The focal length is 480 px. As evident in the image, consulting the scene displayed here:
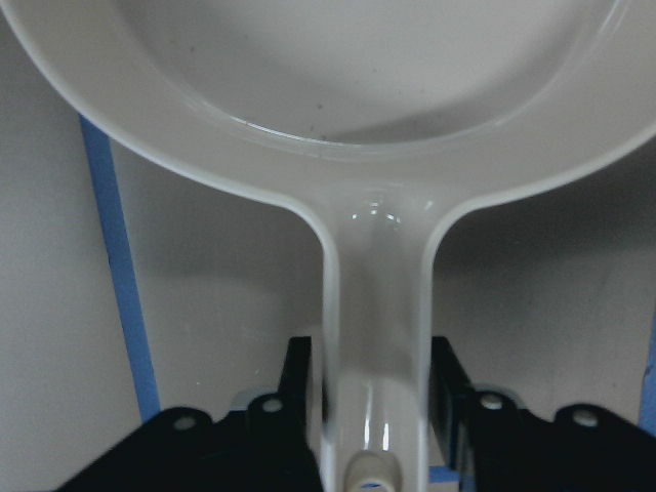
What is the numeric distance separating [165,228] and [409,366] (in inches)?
4.51

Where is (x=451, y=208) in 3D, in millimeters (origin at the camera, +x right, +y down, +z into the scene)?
(34, -11, 142)

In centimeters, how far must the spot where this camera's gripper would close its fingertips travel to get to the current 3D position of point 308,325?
5.7

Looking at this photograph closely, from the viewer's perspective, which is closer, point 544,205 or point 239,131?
point 239,131

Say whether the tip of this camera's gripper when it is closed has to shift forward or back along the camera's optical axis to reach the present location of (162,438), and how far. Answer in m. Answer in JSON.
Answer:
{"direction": "back", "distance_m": 0.062}

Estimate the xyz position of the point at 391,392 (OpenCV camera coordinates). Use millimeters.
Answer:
(17, 46, 149)

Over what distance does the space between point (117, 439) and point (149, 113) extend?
0.507ft

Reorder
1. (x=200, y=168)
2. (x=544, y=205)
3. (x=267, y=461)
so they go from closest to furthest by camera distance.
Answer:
(x=267, y=461) < (x=200, y=168) < (x=544, y=205)

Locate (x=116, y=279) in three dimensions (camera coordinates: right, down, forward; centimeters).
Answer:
(-9.3, 1.5, 20.2)

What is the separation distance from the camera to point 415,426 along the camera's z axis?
0.142 metres

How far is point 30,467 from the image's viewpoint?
22.6 centimetres

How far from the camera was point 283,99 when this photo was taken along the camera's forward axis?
7.15 inches

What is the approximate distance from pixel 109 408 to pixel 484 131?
203mm

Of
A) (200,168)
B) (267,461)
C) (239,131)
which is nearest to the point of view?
(267,461)

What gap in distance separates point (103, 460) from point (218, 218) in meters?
0.119

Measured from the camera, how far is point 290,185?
0.158m

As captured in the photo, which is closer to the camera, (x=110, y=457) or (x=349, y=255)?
(x=110, y=457)

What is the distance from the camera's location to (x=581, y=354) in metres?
0.222

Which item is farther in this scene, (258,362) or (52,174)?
(258,362)

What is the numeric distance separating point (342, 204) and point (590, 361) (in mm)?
150

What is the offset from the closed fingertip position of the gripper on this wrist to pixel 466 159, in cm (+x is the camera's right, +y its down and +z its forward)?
(3.5, -6.9, 1.1)

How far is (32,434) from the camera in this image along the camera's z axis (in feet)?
0.726

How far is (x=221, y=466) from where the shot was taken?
9.9 centimetres

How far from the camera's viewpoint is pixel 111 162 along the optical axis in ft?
0.622

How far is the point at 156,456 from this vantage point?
0.091 meters

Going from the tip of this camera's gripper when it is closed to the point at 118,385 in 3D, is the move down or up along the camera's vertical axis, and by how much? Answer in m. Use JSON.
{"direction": "down", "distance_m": 0.025}

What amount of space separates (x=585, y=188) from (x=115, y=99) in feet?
0.597
